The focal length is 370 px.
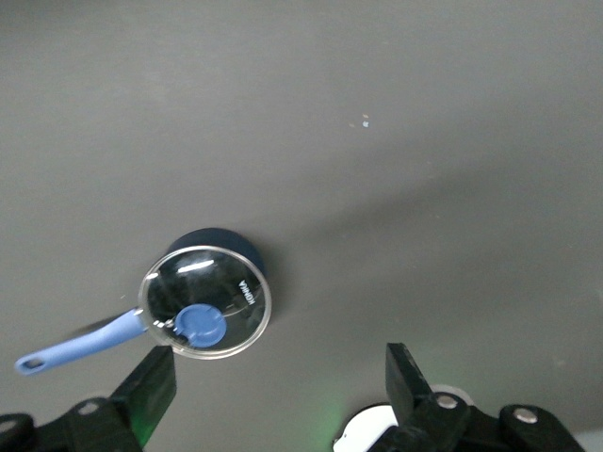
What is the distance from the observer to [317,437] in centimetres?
68.7

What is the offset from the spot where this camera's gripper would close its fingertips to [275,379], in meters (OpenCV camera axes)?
(-0.040, 0.197, 0.468)

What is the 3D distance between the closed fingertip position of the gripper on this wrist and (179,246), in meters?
0.360

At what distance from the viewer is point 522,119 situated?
519mm

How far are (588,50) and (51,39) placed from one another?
2.277ft

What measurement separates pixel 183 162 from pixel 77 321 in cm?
30.7

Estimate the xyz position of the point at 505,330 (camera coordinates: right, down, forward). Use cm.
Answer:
(35.4, 17.6, 63.8)

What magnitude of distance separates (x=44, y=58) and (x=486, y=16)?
1.833ft

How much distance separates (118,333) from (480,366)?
611mm

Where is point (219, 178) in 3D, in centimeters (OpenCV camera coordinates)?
(-11.9, -7.2, 51.0)

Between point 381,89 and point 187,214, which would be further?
point 187,214

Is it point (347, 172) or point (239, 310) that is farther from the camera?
point (347, 172)

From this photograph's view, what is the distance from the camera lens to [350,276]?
22.76 inches

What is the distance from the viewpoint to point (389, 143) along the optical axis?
1.693ft

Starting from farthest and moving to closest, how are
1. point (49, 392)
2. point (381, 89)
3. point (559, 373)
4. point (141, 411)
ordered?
point (559, 373) > point (49, 392) > point (381, 89) > point (141, 411)

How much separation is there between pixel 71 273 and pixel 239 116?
34.1 centimetres

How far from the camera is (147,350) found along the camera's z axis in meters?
0.589

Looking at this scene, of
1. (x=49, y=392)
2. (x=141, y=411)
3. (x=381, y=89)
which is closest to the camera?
(x=141, y=411)

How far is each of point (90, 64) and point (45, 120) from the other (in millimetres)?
95

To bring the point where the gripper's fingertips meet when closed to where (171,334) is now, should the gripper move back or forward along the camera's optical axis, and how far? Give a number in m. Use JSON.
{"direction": "forward", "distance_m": 0.318}

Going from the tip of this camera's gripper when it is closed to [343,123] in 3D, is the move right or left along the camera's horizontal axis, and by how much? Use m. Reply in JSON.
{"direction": "right", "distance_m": 0.064}

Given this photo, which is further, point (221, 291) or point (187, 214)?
point (187, 214)

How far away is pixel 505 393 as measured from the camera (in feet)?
2.263

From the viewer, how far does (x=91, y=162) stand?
19.17 inches

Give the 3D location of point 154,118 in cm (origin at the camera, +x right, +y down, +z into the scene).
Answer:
(-19.6, -14.7, 47.6)

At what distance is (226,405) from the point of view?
2.112ft

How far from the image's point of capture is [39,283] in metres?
0.537
